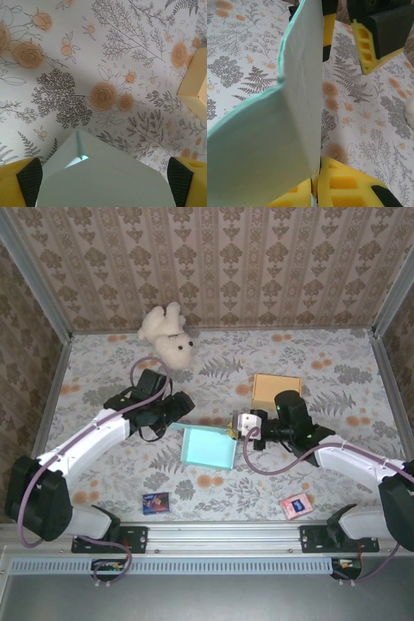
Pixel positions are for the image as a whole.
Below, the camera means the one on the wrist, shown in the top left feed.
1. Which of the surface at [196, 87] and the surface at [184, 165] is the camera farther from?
surface at [196, 87]
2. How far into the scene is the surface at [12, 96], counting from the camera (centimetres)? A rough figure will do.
17
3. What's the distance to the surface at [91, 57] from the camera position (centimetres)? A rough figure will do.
21
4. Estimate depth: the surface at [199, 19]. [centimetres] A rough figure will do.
32
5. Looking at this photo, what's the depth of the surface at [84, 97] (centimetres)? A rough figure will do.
22
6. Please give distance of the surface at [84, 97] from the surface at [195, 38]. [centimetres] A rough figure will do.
26
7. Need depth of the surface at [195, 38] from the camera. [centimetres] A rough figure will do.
32
